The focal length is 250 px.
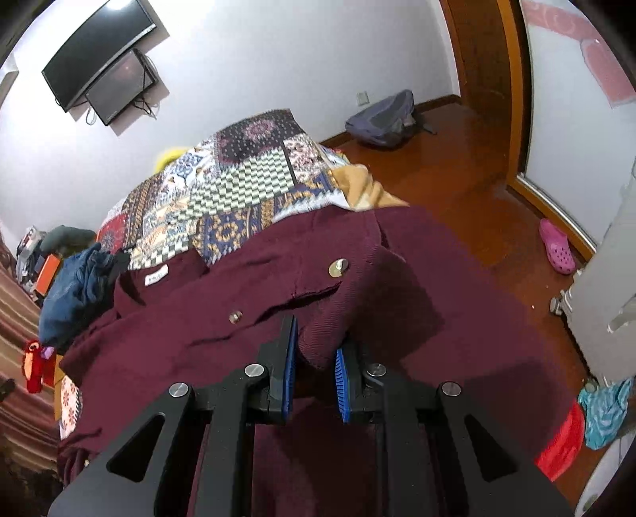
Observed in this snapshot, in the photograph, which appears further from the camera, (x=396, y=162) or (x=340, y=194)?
(x=396, y=162)

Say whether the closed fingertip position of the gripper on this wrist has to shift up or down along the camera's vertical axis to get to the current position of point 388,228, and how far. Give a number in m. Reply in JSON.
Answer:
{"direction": "up", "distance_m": 0.070}

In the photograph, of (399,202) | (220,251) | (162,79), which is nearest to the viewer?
(399,202)

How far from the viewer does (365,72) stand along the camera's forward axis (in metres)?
1.183

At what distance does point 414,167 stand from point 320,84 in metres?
0.759

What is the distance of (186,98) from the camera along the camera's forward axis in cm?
100.8

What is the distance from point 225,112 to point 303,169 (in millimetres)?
1065

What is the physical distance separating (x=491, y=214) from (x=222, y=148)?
1.007 meters

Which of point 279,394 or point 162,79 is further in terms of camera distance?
point 162,79

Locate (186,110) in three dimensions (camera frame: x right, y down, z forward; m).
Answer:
(-0.699, -0.865, 1.058)

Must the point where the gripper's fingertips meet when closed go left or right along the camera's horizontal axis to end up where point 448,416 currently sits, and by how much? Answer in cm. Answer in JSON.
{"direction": "right", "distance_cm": 3.8}

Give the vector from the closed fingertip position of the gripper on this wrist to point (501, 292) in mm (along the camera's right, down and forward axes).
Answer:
(152, -13, 22)

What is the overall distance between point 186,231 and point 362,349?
16.41 inches

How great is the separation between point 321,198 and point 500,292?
226mm

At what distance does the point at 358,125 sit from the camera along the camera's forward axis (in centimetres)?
120.1

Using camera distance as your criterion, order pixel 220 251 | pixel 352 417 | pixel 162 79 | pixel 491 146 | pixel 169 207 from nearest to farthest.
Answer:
pixel 352 417
pixel 220 251
pixel 169 207
pixel 162 79
pixel 491 146

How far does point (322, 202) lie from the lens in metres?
0.287

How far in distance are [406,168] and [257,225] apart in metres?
1.027

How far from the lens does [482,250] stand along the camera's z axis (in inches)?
28.44

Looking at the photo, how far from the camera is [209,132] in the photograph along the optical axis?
3.956ft

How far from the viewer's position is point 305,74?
1119mm

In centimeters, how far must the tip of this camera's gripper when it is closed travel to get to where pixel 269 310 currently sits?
4.9

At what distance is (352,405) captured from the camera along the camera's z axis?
0.064 m

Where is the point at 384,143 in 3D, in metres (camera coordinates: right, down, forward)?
(0.410, -0.665, 1.199)

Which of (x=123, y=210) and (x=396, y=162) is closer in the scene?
(x=123, y=210)

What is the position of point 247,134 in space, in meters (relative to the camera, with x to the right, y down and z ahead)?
(-0.180, -0.373, 0.619)

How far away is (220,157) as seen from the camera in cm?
59.6
